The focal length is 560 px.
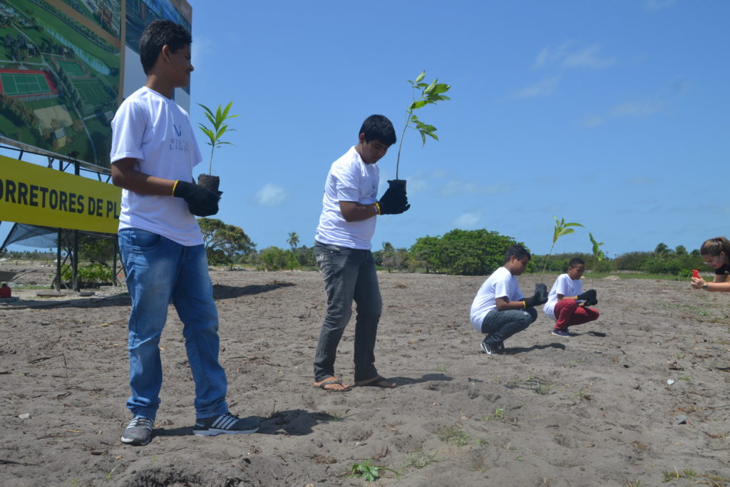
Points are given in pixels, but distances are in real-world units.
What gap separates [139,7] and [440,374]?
1373 cm

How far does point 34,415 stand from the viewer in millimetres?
3268

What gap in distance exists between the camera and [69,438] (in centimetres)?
286

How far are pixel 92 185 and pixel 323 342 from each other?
32.5 ft

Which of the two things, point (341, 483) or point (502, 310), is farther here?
point (502, 310)

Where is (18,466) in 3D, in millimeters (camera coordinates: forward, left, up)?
(2455, 1527, -984)

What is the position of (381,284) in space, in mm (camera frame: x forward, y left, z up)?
(15461, -446, -1129)

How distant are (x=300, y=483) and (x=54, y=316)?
713cm

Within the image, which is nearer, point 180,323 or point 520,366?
point 520,366

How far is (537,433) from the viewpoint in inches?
128

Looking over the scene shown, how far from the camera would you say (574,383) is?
14.8ft

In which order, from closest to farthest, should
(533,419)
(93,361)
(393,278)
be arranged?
(533,419) → (93,361) → (393,278)

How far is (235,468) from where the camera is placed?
96.7 inches

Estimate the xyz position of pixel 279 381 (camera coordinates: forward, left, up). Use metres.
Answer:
(4.27, 0.65, -1.06)

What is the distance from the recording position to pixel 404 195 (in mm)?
3982

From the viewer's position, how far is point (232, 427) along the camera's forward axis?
2.97 m

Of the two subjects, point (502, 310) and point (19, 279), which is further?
point (19, 279)

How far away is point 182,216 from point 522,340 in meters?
4.89

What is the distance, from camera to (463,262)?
99.5ft

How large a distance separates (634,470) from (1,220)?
33.0 feet

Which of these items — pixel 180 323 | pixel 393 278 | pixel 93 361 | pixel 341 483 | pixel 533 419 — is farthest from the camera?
pixel 393 278

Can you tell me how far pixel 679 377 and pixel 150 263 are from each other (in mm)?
4531

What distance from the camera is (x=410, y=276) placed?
19969mm
